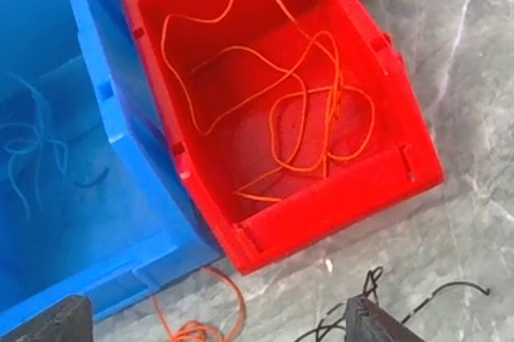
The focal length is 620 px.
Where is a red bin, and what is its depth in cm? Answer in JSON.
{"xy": [338, 214], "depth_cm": 32.8}
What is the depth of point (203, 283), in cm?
37.9
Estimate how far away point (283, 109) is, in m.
0.399
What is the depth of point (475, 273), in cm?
32.5
